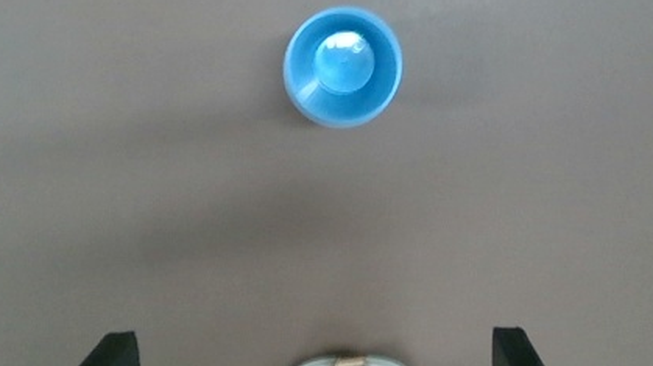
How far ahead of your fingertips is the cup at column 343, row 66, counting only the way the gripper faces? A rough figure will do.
15 in
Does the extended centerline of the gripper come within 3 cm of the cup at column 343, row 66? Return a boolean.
False
